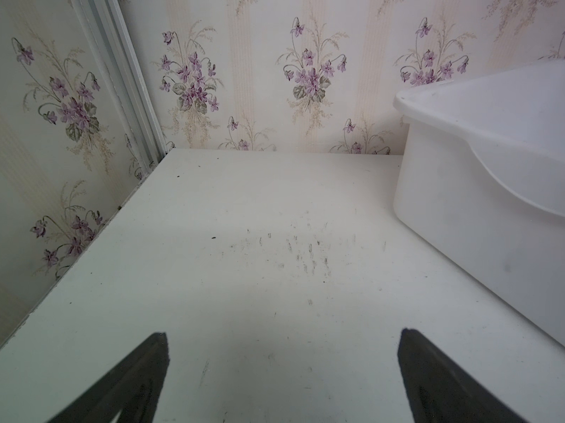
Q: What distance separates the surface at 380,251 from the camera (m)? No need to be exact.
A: 0.29 metres
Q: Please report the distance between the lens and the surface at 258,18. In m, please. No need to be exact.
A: 0.40 metres
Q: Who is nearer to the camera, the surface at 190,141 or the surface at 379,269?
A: the surface at 379,269
